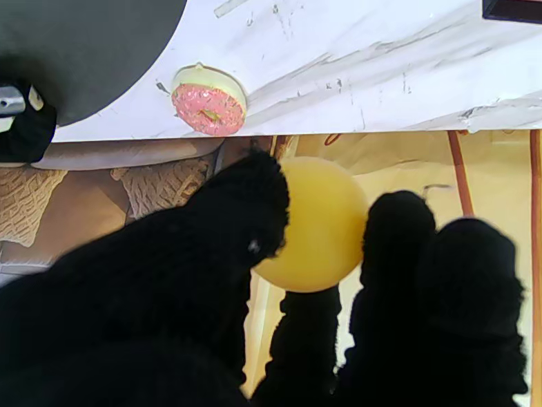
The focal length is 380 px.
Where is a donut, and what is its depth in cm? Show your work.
Position in the image: (209, 101)
Edges: (174, 88), (244, 115)
Size in pixels = √((244 - 174)² + (115 - 88)²) = 75 px
True size ≈ 8.1 cm
Depth = focal length · true size / size in pixels = 380 · 8.1 / 75 = 41.0 cm
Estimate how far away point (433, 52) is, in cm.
33.3
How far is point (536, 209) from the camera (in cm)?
44.8
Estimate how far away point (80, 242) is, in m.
0.715
